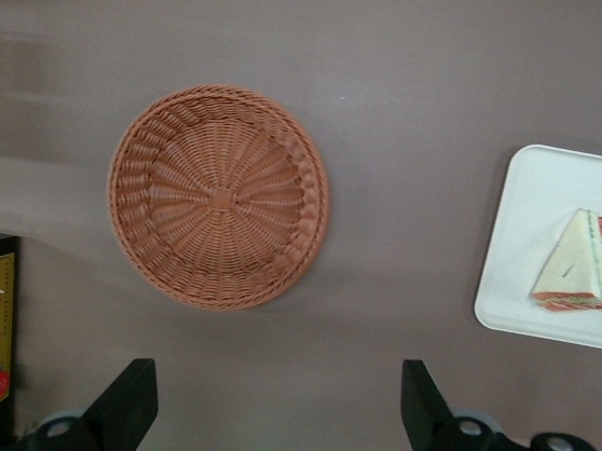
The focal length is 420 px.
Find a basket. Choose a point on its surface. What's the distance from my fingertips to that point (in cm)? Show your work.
Where the fingertips would meet: at (282, 366), depth ≈ 16.3 cm
Basket: at (220, 207), depth ≈ 58.5 cm
Forward = object depth - fingertip depth = 58.5 - 16.3 = 42.2 cm
Right of the fingertips ≈ -11.8 cm
Down from the fingertips ≈ -8.7 cm
Distance = √(forward² + right² + down²) = √(42.2² + (-11.8)² + (-8.7)²) = 44.7 cm
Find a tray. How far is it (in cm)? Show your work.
Position in the image: (551, 182)
Edges: (563, 341), (596, 155)
Apparent size = √((596 - 563)² + (341 - 155)²) = 189 px
Actual size ≈ 26.6 cm
Depth = focal length · actual size / apparent size = 420 · 26.6 / 189 = 59.1 cm
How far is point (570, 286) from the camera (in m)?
0.56
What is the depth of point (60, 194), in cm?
60.5
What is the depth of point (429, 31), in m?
0.55
